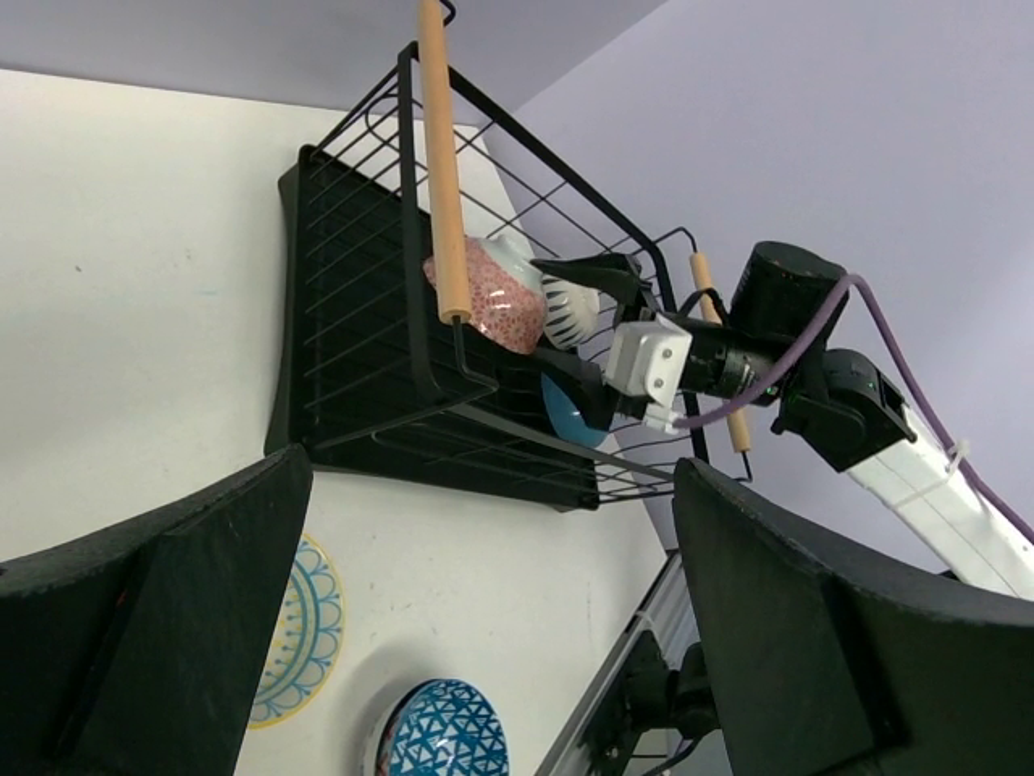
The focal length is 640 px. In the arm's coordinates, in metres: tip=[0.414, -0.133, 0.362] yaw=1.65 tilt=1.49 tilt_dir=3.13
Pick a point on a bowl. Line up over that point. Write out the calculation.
Bowl: pixel (443, 731)
Going straight down, the gripper lands at: (33, 644)
Gap right in the picture ≈ 0.286 m
Gap up in the picture ≈ -0.023 m
Picture right, in the arm's axes = (cos(yaw), sin(yaw)) = (cos(1.65), sin(1.65)) = (-0.079, 0.997)
Picture up, in the arm's axes = (-sin(yaw), cos(yaw)) = (-0.997, -0.079)
Move = gap right × picture right + gap up × picture up = 0.286 × (-0.079, 0.997) + (-0.023) × (-0.997, -0.079) = (0.000, 0.287) m
Target = tip + move = (0.414, -0.133) + (0.000, 0.287) = (0.414, 0.154) m
Length of the move = √(0.000² + 0.287²) = 0.287 m
Already lined up (within 0.02 m)? 0.287 ≥ 0.02, so no
